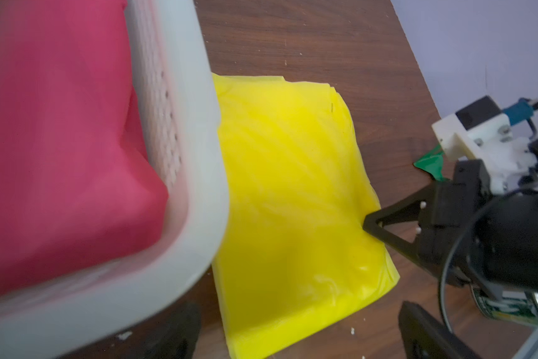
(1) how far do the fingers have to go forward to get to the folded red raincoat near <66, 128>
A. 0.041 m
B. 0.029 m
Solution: B
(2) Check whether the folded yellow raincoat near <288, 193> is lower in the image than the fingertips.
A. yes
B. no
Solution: B
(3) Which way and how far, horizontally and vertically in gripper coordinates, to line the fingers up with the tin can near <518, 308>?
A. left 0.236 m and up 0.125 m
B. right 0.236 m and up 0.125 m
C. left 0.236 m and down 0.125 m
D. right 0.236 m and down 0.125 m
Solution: D
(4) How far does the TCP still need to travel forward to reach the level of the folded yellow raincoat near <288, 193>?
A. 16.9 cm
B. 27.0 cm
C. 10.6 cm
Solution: C
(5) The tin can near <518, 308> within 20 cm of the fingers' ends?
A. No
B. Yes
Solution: A
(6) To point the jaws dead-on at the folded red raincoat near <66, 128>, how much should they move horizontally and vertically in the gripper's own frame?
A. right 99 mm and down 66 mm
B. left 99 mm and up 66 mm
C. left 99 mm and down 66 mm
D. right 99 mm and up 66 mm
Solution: B
